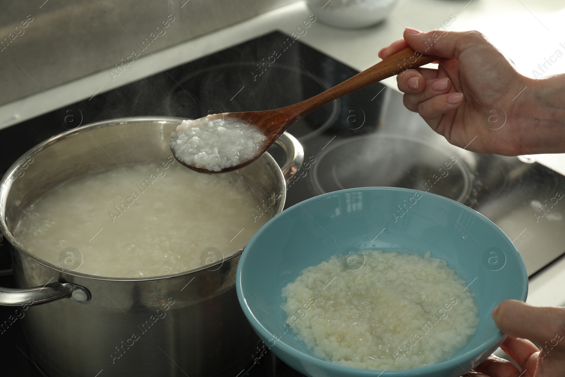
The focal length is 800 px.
| depth at the wooden spoon at (299, 110) | 26.4 in |
| range delta the surface at (92, 236) minus the rice in bowl at (382, 310) | 5.1 in |
| the wooden spoon handle at (366, 78) camera range | 26.3 in |
| further back: the surface at (170, 28) or the pot handle at (291, 154) | the surface at (170, 28) |
| the surface at (215, 194) z-depth | 29.8 in |
| Distance (the wooden spoon at (299, 110), the rice in bowl at (382, 310)) | 7.5 in |
| estimated depth of the surface at (464, 38) | 27.9 in |
